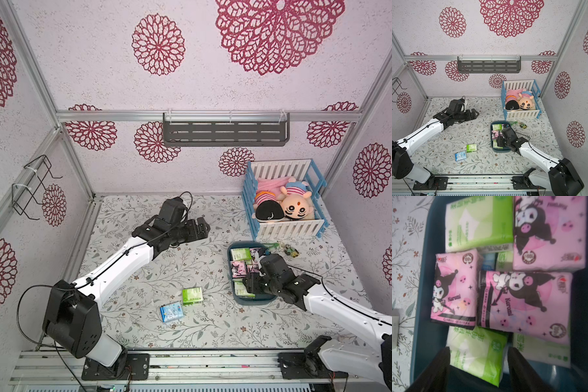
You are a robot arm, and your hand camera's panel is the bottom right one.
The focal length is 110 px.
> Please identify which of pixel (570, 209) and the green pack seen at (476, 359) is nearest the camera.
pixel (570, 209)
> Work out how far pixel (440, 244) is from the camera's viewpoint. [mm] Digits only.
120
> how far away is pixel (473, 371) from the camera in this shot
[mm] Digits only.
124
> What's the straight distance from the green pack seen at (476, 359) over to pixel (477, 204) in mm? Digits only.
152
> What's the range from the camera to pixel (493, 228) in mm? Digits only.
101
> Using depth, how far is pixel (570, 209) from pixel (473, 371) in mm? Digits only.
167
